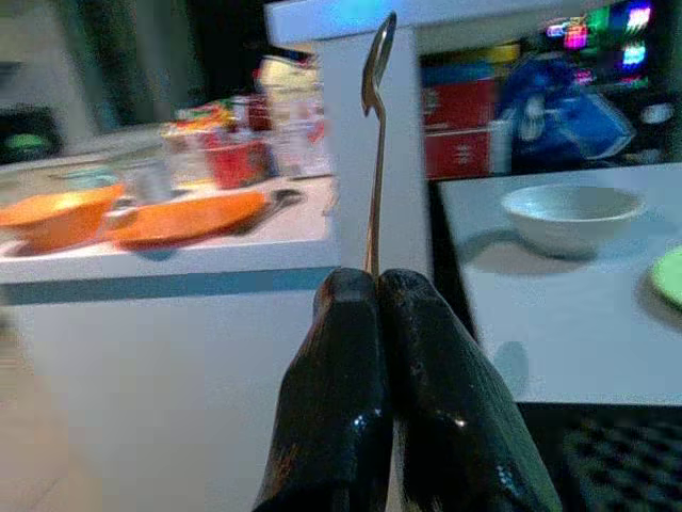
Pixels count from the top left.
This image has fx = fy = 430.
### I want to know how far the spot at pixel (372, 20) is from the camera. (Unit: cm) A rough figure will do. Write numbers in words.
thirty-nine centimetres

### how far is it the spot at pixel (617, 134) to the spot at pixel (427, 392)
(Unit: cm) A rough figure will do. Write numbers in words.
one hundred thirteen centimetres

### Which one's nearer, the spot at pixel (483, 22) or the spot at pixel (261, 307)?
the spot at pixel (483, 22)

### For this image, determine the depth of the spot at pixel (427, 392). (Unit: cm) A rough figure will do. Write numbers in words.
six centimetres

